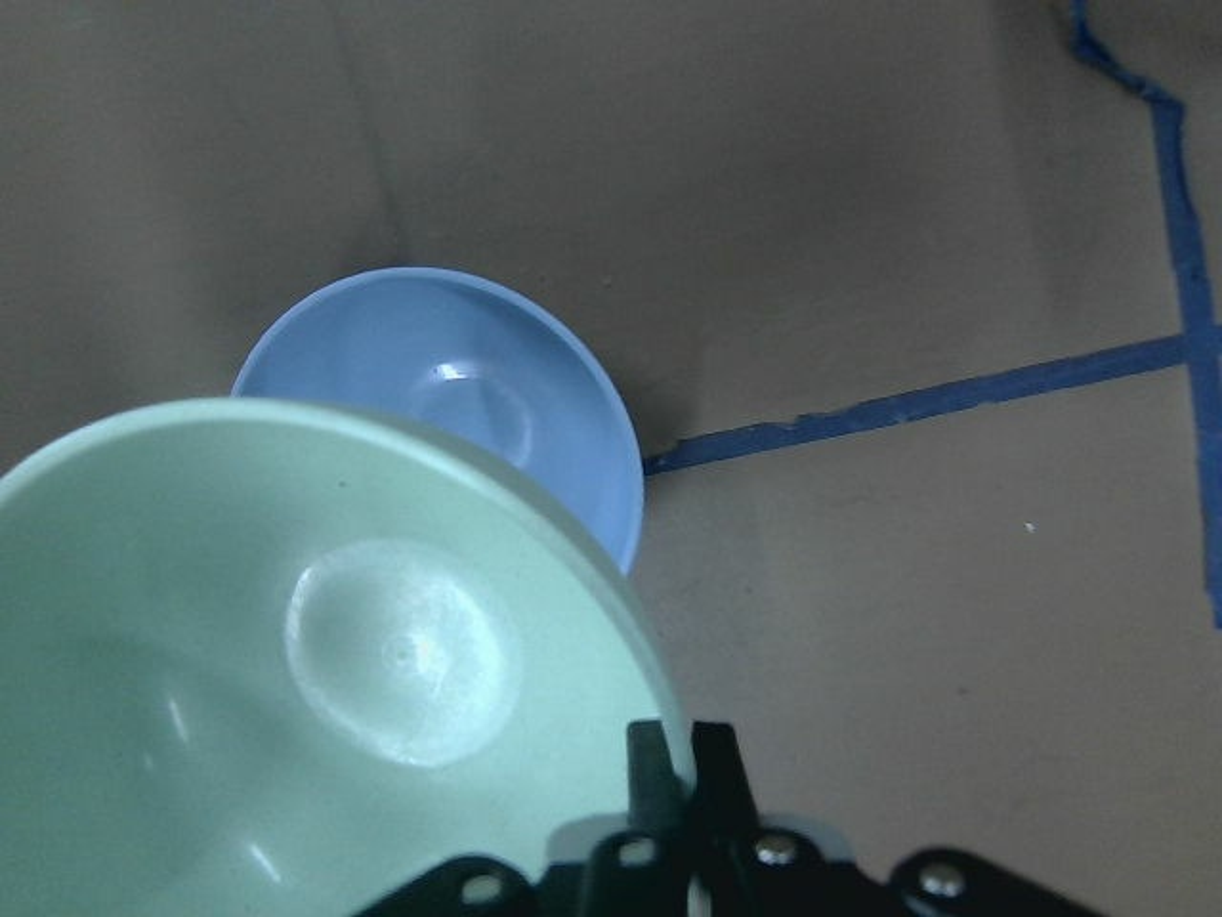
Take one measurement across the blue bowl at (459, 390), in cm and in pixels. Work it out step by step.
Physical span ≈ 11.5 cm
Edge pixels: (292, 306), (641, 465)
Apparent span = sqrt((641 - 292)^2 + (465 - 306)^2) = 384 px
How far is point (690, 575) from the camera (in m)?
0.327
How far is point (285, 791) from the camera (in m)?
0.200
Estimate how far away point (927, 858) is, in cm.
10.8
